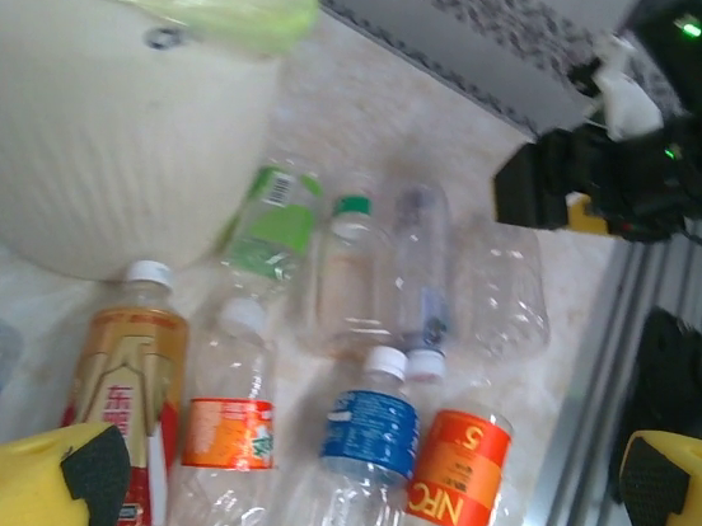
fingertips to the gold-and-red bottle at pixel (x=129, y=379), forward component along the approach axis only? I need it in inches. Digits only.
6.6
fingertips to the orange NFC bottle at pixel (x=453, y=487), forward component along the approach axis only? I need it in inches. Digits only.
6.2
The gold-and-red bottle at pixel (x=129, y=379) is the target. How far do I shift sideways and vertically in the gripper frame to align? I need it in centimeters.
left by 14.6 and down by 11.7
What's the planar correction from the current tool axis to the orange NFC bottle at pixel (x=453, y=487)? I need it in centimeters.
right by 5.1 and down by 19.5
